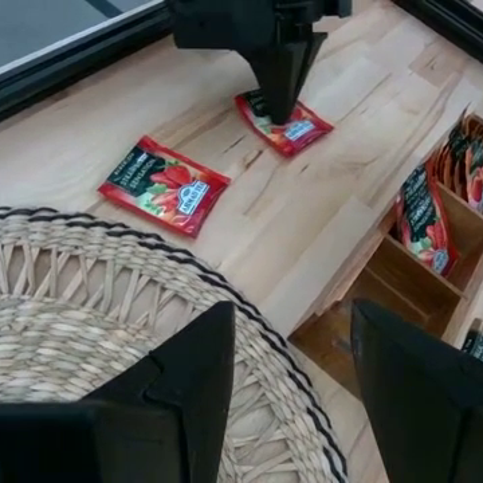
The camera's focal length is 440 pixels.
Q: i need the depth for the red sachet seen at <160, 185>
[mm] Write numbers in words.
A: three hundred thirteen millimetres
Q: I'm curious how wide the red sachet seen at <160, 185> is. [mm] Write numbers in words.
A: seventy-three millimetres
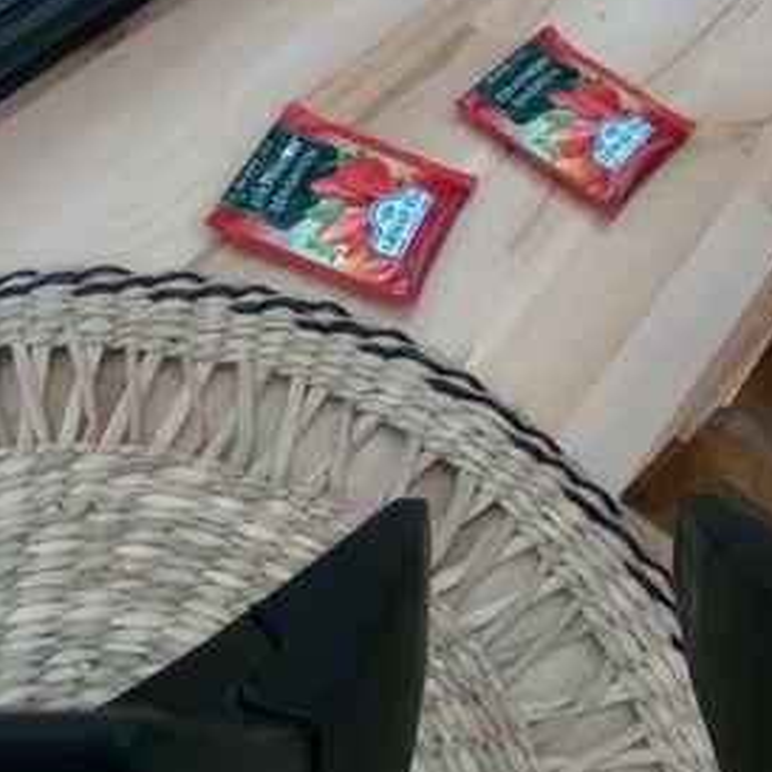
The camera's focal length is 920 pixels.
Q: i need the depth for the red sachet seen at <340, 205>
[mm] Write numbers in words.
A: three hundred sixteen millimetres
